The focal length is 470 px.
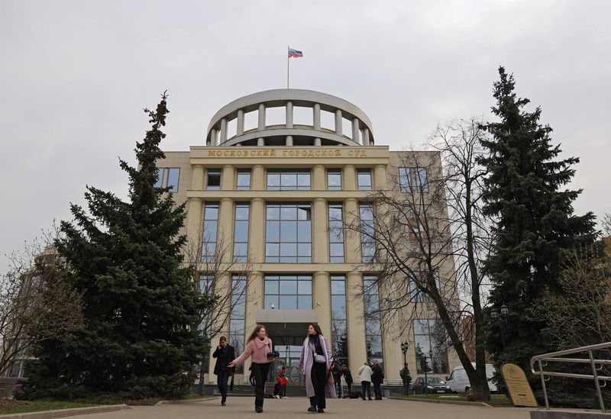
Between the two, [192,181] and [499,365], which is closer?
[499,365]

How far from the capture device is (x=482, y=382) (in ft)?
54.9

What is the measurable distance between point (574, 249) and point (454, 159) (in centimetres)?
553

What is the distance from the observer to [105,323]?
13.2 metres

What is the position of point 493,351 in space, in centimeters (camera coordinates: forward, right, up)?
(1733, 694, -523)

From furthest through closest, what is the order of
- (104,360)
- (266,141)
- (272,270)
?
(266,141) → (272,270) → (104,360)

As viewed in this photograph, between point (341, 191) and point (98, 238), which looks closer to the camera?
point (98, 238)

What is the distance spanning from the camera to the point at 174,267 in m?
14.8

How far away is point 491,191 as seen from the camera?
1781 cm

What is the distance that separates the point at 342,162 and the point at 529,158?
25.5m

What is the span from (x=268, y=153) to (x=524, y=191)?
93.5 ft

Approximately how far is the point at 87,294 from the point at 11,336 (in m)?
2.41

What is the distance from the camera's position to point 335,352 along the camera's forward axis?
3638cm

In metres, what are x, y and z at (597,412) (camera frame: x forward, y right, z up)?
(6.41, 3.98, -2.77)

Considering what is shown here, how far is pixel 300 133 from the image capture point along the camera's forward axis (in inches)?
1763

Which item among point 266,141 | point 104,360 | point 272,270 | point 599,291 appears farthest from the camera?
point 266,141

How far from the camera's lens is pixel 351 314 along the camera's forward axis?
37281mm

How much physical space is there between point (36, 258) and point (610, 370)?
17940mm

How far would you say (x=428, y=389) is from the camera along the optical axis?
32156 mm

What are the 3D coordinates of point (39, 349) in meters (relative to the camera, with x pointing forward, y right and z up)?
(12.99, -7.35, -3.88)

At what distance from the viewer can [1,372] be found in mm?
12852

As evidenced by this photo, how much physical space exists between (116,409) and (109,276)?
12.0ft

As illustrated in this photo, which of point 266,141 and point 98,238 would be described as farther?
point 266,141
